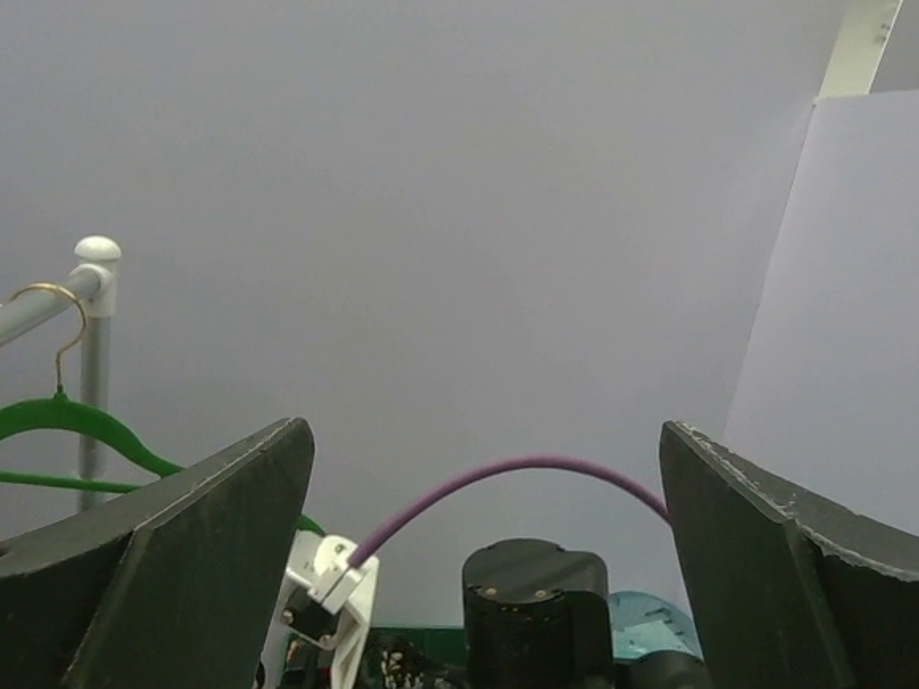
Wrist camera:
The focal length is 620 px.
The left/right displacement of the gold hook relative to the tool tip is 0.33 m to the left.
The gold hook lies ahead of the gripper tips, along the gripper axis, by 0.23 m.
